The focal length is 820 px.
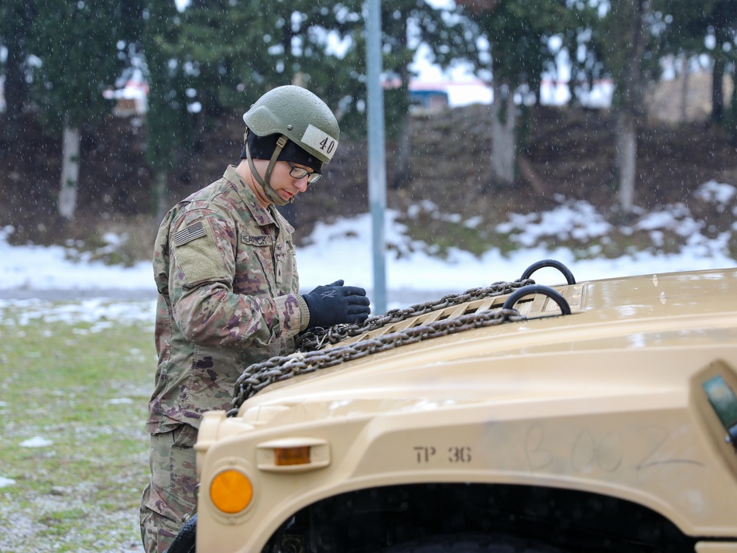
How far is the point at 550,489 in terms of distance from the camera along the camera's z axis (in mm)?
1957

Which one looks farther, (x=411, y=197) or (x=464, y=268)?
(x=411, y=197)

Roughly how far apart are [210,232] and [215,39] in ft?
51.8

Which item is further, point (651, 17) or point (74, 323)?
point (651, 17)

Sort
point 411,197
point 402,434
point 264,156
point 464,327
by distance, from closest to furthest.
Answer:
1. point 402,434
2. point 464,327
3. point 264,156
4. point 411,197

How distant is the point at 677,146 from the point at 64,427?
18.0 m

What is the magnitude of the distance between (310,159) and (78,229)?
18.3 meters

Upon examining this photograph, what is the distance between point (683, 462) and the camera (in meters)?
1.63

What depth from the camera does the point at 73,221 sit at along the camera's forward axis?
20311mm

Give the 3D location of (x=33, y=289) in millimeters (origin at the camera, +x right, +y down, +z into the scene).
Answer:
(-6018, 229, 14769)

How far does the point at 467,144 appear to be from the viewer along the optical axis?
850 inches

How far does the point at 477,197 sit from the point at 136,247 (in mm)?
8040

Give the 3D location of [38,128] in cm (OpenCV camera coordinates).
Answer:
(-915, -411, 2278)

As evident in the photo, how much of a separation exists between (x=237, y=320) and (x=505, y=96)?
18.0 meters

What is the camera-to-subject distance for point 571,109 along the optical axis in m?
22.0

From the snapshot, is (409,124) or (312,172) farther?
(409,124)

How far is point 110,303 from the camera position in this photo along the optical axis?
13.0m

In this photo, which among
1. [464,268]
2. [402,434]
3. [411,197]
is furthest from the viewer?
[411,197]

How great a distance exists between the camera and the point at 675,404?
5.39 ft

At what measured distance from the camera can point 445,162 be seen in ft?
69.1

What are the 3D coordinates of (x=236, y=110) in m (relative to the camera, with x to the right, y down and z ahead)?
(-3.27, -4.11, 20.33)

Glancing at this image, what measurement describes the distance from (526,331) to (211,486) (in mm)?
844

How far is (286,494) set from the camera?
1793 millimetres
